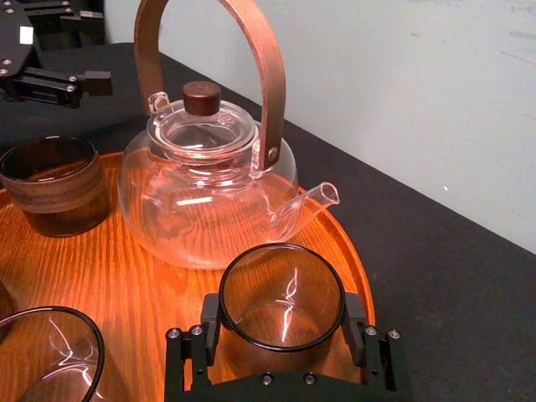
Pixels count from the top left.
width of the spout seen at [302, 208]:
2.0 cm
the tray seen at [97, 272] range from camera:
24.9 cm
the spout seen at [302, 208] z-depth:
22.1 cm
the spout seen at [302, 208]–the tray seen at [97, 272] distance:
16.3 cm
